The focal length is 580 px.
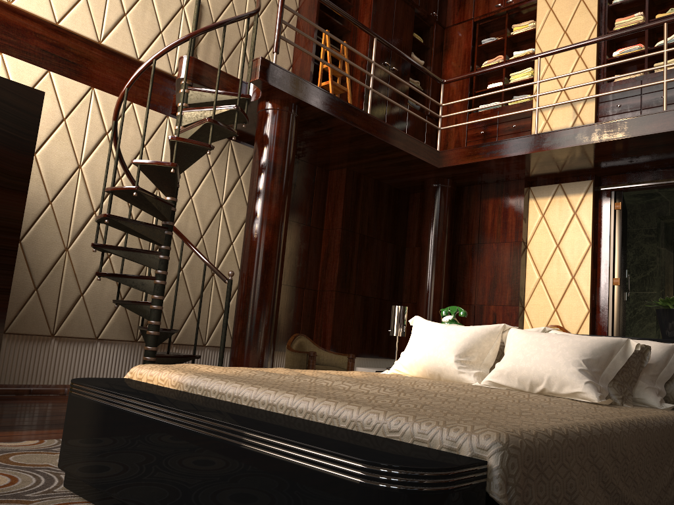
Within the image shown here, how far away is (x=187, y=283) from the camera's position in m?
4.66

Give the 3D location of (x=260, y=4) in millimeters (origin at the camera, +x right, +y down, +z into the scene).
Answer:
(-570, -1845, 4335)

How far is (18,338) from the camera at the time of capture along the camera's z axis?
148 inches

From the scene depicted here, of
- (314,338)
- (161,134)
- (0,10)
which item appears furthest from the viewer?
(314,338)

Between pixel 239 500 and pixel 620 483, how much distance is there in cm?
99

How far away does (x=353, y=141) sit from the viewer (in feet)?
16.3

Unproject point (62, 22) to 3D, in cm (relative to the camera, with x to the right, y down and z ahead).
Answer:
(-189, -158, 402)

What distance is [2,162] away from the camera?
260 cm

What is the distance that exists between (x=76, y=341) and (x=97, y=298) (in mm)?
319

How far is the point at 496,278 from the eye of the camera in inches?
220

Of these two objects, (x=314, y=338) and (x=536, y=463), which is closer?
(x=536, y=463)

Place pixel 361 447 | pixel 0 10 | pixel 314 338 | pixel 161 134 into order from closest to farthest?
pixel 361 447, pixel 0 10, pixel 161 134, pixel 314 338

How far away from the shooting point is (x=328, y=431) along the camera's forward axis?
1.27 m

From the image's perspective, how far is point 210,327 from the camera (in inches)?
189

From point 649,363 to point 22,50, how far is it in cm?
413

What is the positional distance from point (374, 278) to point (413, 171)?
1161 millimetres

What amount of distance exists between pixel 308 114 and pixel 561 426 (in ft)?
11.5

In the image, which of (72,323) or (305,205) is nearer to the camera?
(72,323)

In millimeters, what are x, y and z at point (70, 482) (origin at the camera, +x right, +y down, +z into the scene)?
(-804, 694, 1762)

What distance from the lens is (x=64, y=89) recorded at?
4.01 metres

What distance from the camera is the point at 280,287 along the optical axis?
4.16 meters

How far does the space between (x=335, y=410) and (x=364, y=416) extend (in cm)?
9

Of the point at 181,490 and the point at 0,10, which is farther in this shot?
the point at 0,10
